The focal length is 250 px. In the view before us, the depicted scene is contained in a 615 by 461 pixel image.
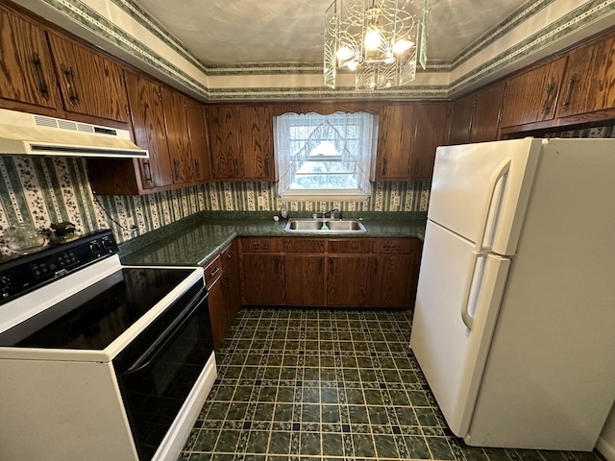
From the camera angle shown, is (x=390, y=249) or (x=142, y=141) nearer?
(x=142, y=141)

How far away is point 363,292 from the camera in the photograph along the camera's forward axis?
269 cm

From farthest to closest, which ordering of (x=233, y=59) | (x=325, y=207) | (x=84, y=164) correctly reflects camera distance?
(x=325, y=207), (x=233, y=59), (x=84, y=164)

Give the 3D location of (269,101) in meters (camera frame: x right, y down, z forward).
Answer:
(-0.39, -1.33, 2.59)

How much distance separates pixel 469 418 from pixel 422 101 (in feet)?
8.62

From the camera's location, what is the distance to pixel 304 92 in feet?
8.27

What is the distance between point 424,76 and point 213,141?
2.22 metres

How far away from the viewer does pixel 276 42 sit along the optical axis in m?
2.05

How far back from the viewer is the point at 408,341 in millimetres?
2311

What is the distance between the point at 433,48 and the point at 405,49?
4.11 feet

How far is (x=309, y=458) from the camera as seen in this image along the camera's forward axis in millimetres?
1416

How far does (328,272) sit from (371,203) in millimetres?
1023

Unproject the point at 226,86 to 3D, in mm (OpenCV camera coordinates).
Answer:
(-813, -1438, 2523)

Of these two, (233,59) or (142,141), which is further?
(233,59)

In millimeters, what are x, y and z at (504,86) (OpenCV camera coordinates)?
(1442, -1054, 1850)

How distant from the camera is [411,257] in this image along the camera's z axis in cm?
256

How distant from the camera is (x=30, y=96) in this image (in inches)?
42.6

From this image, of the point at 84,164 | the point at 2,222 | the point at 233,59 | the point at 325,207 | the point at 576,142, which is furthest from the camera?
the point at 325,207

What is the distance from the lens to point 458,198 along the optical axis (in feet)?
4.69

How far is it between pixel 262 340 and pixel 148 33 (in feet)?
8.21

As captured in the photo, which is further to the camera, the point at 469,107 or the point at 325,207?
the point at 325,207

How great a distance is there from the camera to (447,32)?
1874mm

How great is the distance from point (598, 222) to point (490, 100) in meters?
1.36
